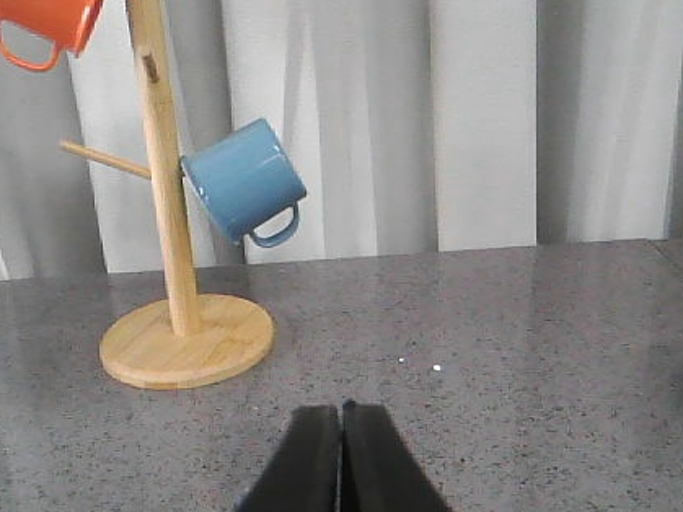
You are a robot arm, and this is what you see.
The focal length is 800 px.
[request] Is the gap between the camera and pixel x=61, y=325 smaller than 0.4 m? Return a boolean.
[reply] false
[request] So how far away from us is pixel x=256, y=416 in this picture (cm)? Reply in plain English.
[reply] In this image, the depth of pixel x=256, y=416 is roughly 53.0 cm.
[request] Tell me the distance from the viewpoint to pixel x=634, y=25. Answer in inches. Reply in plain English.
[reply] Measured from the camera, pixel x=634, y=25 is 27.2 in away.
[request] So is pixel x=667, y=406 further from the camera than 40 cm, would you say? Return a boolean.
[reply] true
